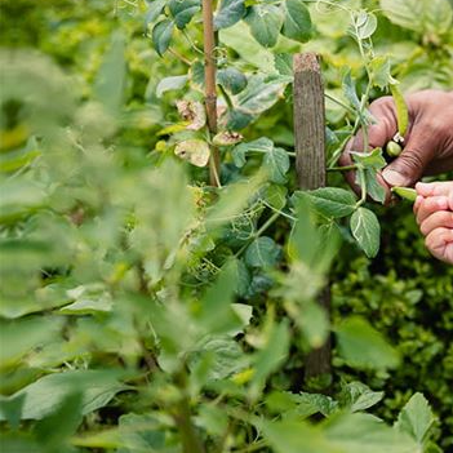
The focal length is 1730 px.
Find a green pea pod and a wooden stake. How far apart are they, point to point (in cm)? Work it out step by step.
Green pea pod: pixel (400, 110), depth ≈ 184.2 cm
Wooden stake: pixel (311, 167), depth ≈ 179.5 cm
Gap in the image plane ≈ 11.1 cm
Depth gap = 184.2 - 179.5 = 4.7 cm
Straight-line distance = √(gap in the image plane² + depth gap²) = √(11.1² + 4.7²) = 12.1 cm
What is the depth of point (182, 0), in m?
1.748
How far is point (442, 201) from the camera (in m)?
1.714
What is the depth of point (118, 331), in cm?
138.4
